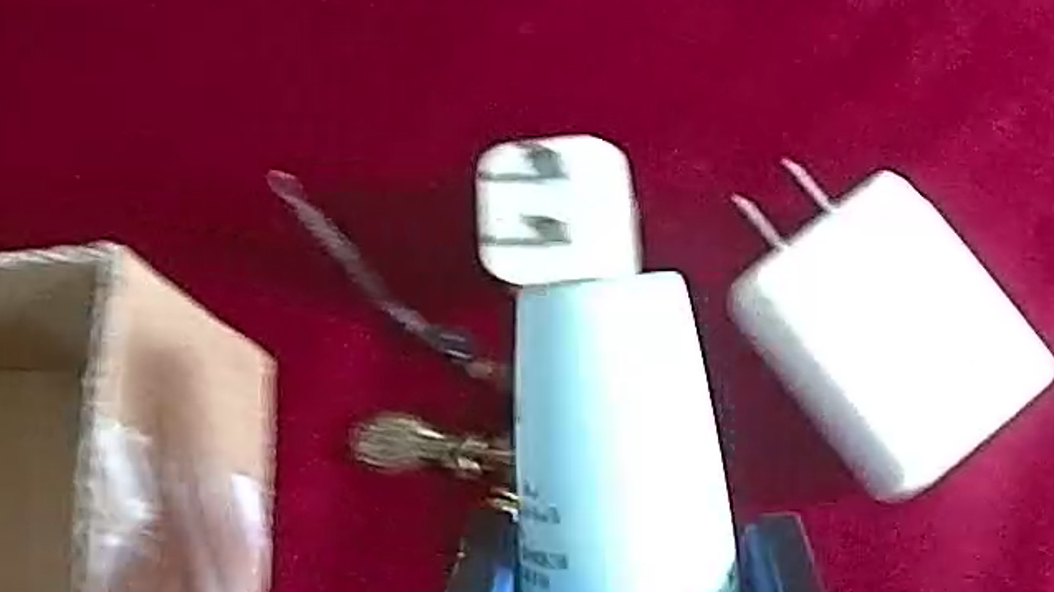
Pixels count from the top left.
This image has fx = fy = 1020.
how wide the small white plug seen at column 889, row 331 is (mm)? Answer: 43 mm
